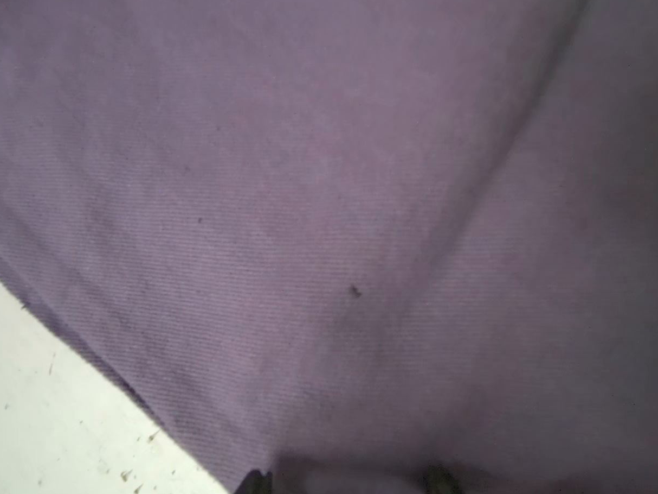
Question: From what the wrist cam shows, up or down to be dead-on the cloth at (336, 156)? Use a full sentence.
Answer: To line up on the cloth at (336, 156), the camera view shows the gripper should go up.

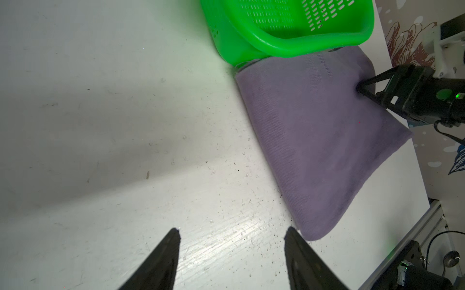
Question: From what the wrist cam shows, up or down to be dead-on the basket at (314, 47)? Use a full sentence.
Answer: To line up on the basket, the camera view shows the gripper should go up.

